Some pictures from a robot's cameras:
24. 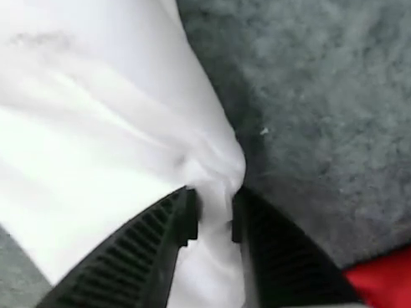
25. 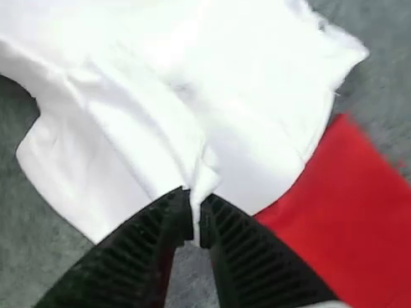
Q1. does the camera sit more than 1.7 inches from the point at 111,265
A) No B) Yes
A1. B

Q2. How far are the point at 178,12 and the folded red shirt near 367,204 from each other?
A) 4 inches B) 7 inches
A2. B

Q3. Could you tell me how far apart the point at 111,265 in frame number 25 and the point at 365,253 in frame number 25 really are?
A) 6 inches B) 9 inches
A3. B

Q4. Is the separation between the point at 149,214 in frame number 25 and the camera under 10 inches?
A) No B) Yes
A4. B

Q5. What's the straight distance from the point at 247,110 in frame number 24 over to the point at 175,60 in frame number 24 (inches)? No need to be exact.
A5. 1 inch

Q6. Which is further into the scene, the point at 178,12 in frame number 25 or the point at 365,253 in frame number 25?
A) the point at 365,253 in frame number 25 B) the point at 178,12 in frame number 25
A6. A

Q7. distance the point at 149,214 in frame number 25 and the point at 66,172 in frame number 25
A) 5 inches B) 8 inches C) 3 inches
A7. A

